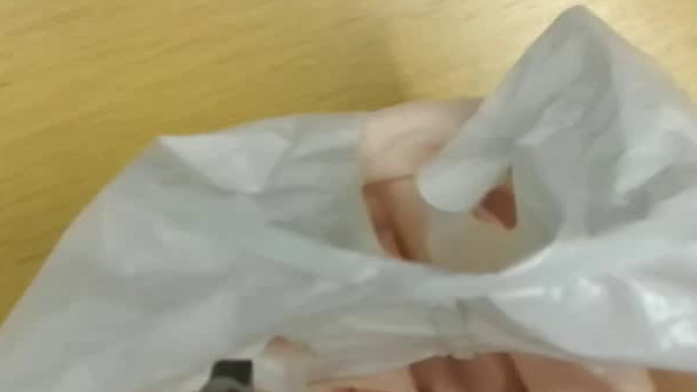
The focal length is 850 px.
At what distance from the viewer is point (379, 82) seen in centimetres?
28.2

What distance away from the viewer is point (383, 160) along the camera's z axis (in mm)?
208

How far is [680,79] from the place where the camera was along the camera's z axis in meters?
0.30

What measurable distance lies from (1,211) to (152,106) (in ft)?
0.19

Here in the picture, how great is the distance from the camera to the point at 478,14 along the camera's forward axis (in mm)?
285

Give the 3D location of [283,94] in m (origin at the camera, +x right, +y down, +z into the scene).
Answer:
(-0.021, -0.032, 0.278)

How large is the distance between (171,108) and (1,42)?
0.05 meters

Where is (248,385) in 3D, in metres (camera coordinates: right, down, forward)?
(-0.017, 0.032, 0.141)

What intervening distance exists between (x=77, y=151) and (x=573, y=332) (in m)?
0.18

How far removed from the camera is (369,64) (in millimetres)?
281

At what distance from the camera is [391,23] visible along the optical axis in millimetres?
281

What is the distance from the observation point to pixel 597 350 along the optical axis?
14.5 cm

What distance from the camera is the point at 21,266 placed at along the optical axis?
271 millimetres

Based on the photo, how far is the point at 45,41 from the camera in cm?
26.5

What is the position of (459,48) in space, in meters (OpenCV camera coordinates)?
(0.036, -0.048, 0.285)
